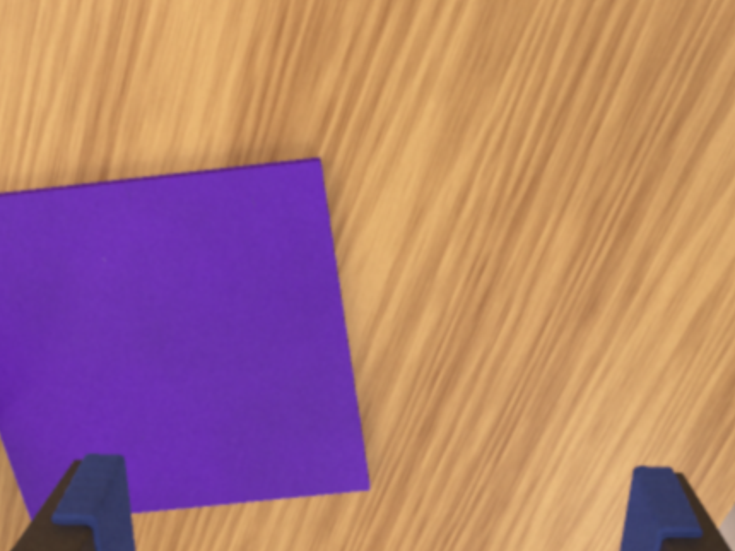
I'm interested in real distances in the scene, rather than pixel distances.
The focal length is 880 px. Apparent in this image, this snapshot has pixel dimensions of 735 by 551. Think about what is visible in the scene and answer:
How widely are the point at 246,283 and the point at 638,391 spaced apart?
0.11 metres

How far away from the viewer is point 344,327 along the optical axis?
231 millimetres

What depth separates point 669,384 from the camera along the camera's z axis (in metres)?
0.24

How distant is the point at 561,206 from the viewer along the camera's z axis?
8.65 inches

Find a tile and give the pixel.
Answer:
(161,332)

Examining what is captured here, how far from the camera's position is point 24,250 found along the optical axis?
0.22m

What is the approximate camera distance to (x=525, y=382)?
0.24m

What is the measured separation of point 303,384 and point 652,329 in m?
0.10

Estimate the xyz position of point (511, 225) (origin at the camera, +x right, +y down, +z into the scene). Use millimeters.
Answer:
(37, -13, 222)

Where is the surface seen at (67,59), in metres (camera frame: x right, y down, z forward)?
(-0.069, -0.050, 0.206)

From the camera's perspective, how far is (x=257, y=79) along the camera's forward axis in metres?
0.21

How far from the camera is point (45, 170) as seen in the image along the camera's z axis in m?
0.22

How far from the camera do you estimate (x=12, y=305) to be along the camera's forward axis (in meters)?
0.23

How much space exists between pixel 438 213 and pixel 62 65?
0.313 feet
